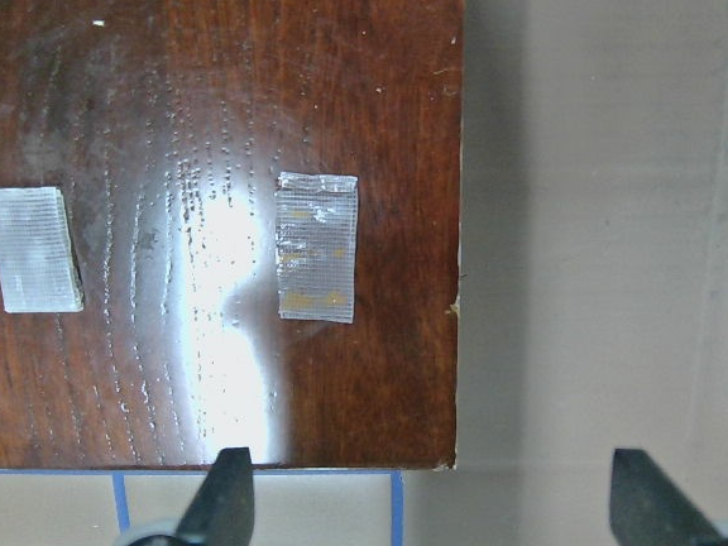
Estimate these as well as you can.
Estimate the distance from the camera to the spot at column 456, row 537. ~49.0 cm
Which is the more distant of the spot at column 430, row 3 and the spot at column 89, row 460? the spot at column 89, row 460
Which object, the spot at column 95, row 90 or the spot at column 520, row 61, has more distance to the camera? the spot at column 520, row 61
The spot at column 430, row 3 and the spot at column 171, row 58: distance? ~9.6 cm
